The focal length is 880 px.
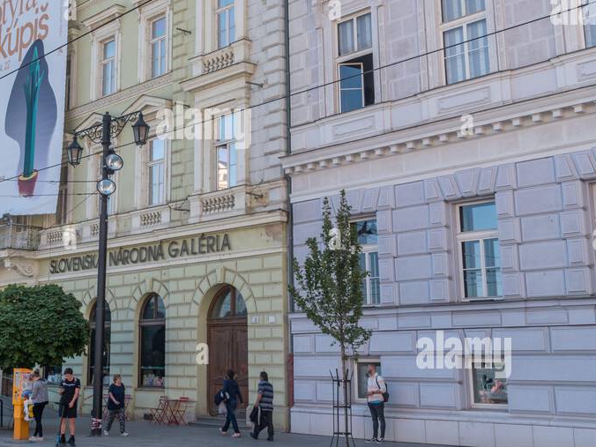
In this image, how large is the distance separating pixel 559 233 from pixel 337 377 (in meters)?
6.27

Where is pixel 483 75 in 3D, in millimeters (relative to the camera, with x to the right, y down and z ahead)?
(4031, -3252, 19625)

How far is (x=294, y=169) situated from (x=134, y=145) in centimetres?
844

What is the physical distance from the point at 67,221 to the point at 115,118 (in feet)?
20.8

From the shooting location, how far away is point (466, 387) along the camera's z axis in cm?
1962

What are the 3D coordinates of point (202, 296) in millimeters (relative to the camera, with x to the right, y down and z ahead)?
(-2831, 2153, 26008)

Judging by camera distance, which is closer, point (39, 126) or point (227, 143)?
point (227, 143)

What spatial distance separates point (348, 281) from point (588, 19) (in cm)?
729

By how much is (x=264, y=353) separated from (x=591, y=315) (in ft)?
30.1

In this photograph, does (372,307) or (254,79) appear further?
(254,79)

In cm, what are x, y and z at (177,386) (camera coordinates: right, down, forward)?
(-361, 486, 2643)

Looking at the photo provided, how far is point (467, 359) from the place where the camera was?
19566 mm

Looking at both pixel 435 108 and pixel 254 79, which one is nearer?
pixel 435 108

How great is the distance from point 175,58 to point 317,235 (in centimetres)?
912

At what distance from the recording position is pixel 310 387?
74.1 ft

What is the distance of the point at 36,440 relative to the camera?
21093 mm

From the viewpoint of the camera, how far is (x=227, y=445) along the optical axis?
19.8 m

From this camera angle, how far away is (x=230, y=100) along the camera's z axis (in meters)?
25.8

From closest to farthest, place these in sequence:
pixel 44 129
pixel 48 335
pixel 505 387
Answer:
1. pixel 505 387
2. pixel 48 335
3. pixel 44 129

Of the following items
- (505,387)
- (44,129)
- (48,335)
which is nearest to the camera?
(505,387)

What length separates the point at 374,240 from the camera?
21814 mm

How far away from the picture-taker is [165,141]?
1121 inches

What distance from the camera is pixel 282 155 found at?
23.9m
